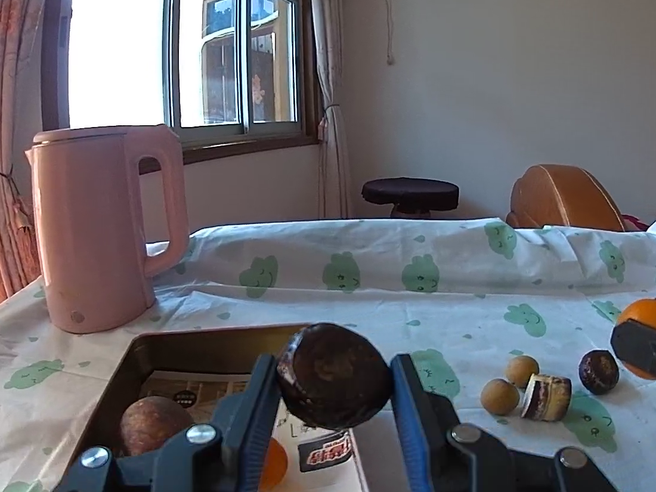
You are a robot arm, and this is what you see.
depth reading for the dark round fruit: 0.103m.
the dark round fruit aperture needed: 0.035m.
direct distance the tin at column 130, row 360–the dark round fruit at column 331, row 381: 0.198m.
